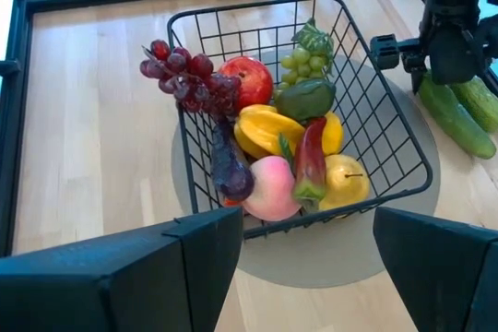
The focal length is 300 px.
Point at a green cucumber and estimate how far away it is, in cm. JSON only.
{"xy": [448, 112], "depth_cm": 43.9}
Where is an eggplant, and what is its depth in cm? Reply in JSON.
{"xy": [232, 178], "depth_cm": 28.9}
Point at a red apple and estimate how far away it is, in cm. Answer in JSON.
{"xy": [243, 67], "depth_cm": 39.4}
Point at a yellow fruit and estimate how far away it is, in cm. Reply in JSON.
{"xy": [348, 180], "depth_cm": 32.8}
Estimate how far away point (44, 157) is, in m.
0.403
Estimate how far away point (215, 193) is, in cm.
38.9
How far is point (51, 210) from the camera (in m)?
0.370
